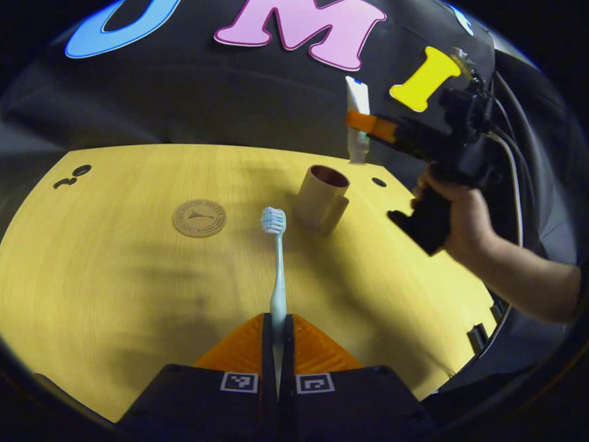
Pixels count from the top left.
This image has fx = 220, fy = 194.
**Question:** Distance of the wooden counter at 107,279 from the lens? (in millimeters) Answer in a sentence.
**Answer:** The wooden counter at 107,279 sits 184 mm from the camera.

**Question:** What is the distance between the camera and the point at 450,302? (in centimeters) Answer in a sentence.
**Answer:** Seen from the camera, the point at 450,302 lies at a depth of 33.3 cm.

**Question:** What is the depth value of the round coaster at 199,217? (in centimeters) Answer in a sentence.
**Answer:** In camera coordinates, the round coaster at 199,217 has a depth of 32.4 cm.

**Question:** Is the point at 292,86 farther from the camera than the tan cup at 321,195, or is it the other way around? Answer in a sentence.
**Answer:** Looking at the point at 292,86 and the tan cup at 321,195, the one further back is the point at 292,86.

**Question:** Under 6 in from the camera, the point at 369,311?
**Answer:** no

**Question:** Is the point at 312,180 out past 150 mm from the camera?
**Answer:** yes

